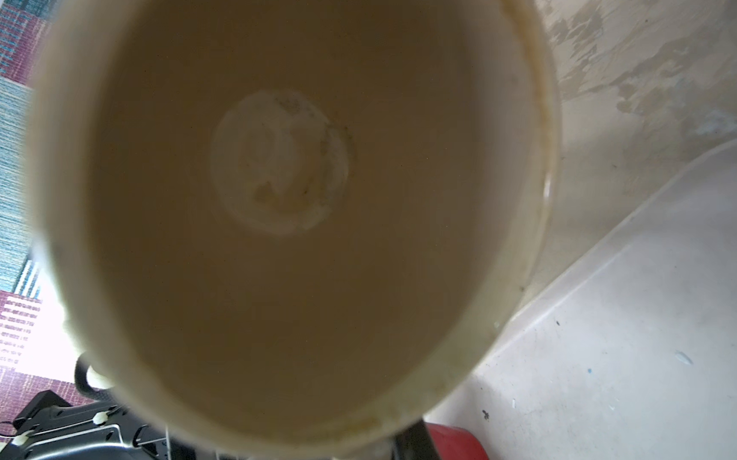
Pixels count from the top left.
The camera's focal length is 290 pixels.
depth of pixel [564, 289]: 22.5 centimetres.
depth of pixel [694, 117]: 18.4 centimetres.
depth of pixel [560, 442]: 20.2 centimetres.
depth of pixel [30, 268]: 58.2 centimetres.
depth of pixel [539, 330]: 23.8 centimetres.
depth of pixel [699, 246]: 16.3 centimetres.
